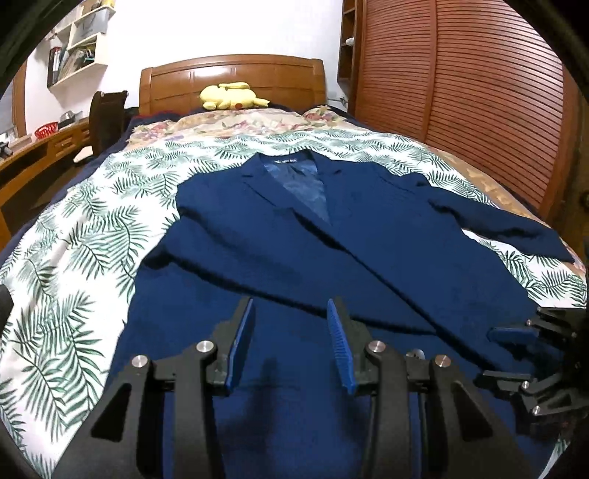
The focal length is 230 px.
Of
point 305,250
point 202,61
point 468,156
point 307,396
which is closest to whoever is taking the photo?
point 307,396

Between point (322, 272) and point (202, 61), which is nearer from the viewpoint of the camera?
point (322, 272)

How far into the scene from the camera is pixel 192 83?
1218 millimetres

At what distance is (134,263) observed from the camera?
0.226 metres

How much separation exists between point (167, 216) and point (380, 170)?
42.8cm

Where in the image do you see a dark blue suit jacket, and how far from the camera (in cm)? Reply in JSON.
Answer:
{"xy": [368, 236], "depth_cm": 28.5}

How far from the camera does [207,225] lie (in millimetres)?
244

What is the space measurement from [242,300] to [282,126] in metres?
1.117

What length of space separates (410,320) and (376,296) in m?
0.040

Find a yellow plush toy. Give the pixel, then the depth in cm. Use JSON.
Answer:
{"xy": [229, 96], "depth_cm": 121.0}

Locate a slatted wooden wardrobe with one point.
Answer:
(460, 91)

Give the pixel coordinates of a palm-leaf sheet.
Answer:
[84, 251]

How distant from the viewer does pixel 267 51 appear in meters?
1.302

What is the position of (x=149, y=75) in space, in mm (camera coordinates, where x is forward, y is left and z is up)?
(1073, 1084, 1277)

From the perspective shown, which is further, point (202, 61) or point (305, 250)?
point (202, 61)

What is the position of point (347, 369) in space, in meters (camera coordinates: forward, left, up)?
(0.071, -0.020, -0.045)

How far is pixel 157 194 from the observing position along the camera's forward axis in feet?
1.220

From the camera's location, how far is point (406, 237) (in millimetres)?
282

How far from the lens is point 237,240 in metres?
0.234

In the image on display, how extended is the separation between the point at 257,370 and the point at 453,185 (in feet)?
1.987

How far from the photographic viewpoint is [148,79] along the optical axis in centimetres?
108.8
